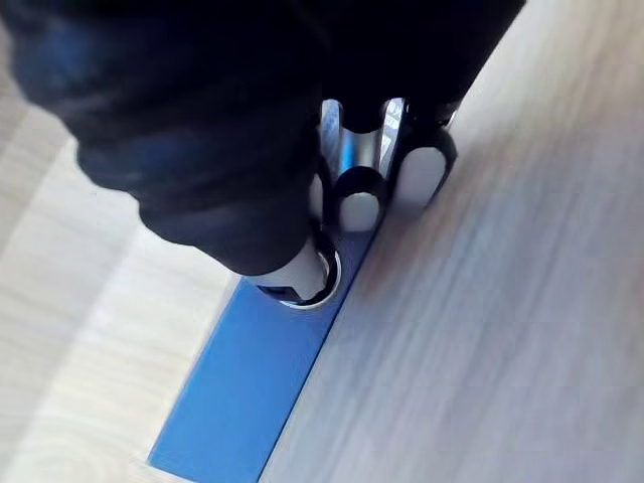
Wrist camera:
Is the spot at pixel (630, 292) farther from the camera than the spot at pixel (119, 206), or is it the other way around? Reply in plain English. Of the spot at pixel (630, 292) and the spot at pixel (119, 206), the more distant from the viewpoint is the spot at pixel (119, 206).
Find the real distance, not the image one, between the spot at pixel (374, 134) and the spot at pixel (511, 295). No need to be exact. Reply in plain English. Between the spot at pixel (374, 134) and the spot at pixel (511, 295), the distance is 0.06 m.
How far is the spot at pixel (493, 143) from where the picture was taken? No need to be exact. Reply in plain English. The depth of the spot at pixel (493, 143) is 0.09 m.
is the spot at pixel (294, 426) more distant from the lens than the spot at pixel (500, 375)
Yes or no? Yes.
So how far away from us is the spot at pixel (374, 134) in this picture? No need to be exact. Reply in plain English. The depth at the spot at pixel (374, 134) is 0.10 m.
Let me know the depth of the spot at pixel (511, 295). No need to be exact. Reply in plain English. The distance between the lens and the spot at pixel (511, 295) is 0.07 m.
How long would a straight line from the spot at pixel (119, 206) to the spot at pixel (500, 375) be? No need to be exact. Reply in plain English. The vector from the spot at pixel (119, 206) to the spot at pixel (500, 375) has a length of 0.30 m.
